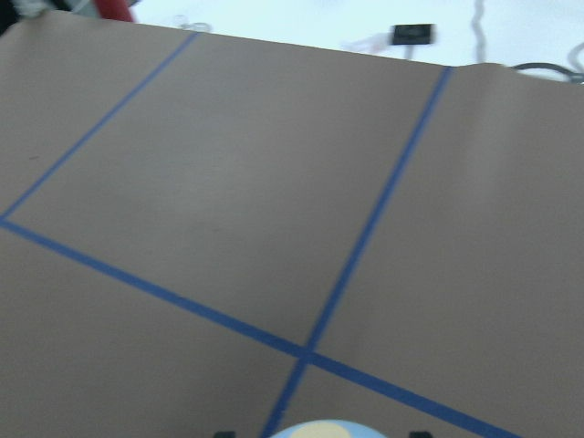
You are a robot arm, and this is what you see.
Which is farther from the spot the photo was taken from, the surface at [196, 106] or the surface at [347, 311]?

The surface at [196, 106]

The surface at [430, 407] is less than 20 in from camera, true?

Yes

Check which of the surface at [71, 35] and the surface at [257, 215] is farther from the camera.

The surface at [71, 35]

